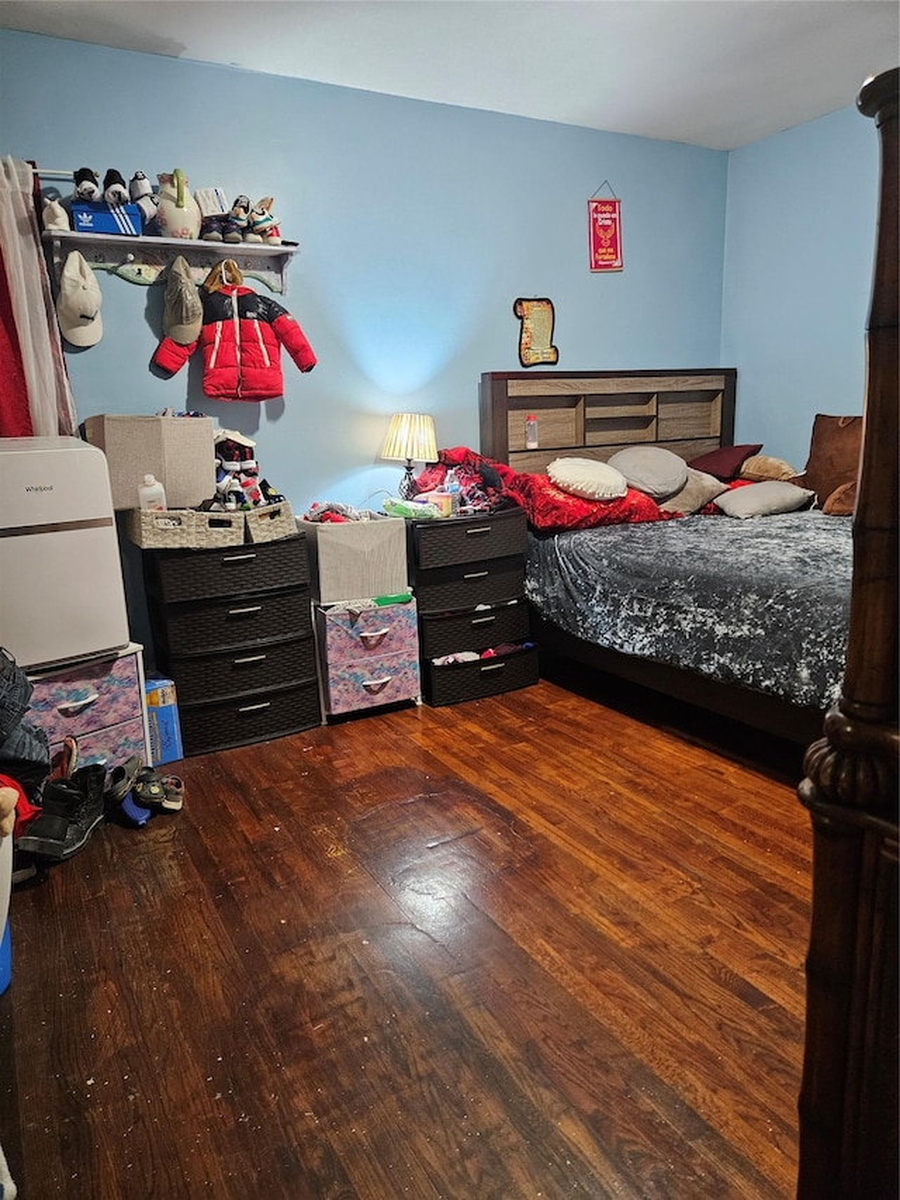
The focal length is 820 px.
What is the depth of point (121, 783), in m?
2.559
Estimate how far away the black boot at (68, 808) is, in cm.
238.5
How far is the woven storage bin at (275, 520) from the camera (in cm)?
306.4
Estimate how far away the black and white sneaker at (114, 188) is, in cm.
294.8
